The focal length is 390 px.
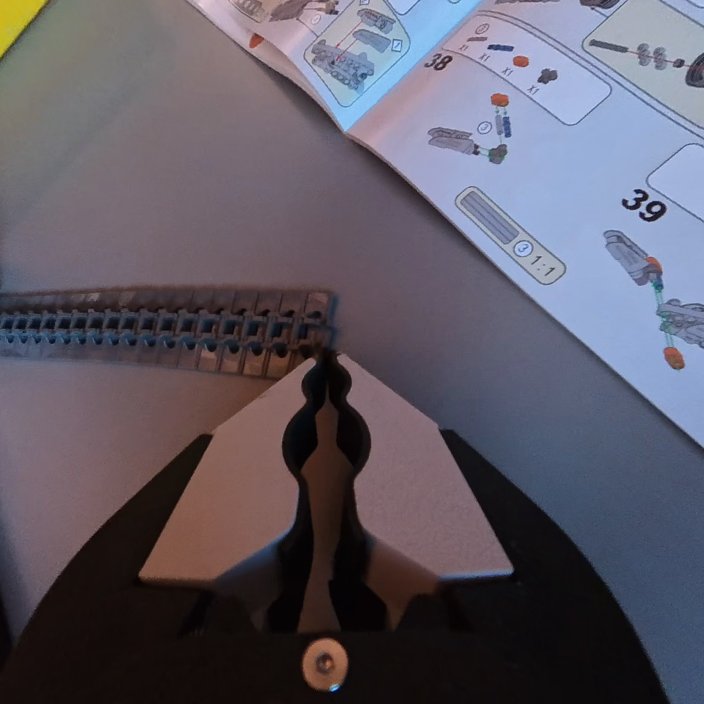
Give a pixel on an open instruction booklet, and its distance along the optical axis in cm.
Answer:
[572,152], 14.9 cm

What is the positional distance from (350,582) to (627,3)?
0.738 feet

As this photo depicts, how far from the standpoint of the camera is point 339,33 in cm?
18.1

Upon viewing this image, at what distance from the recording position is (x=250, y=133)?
8.25 inches

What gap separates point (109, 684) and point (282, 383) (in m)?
0.08

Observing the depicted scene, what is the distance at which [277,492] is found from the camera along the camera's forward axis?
0.251 feet

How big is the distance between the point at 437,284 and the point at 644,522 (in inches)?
3.90

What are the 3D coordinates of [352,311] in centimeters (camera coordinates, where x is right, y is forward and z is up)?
(0.0, 16.1, 1.5)

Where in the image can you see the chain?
(143, 329)

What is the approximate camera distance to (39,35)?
0.32m

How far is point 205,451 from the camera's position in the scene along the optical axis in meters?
0.09

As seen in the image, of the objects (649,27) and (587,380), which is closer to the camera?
(587,380)

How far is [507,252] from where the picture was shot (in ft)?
0.48

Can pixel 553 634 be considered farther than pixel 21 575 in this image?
No

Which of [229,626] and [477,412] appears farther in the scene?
[477,412]

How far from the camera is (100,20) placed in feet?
0.95

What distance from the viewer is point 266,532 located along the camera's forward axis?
68mm

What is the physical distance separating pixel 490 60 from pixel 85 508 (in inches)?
10.18

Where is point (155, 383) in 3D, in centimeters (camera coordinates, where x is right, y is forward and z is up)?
(-9.4, 18.2, -1.6)
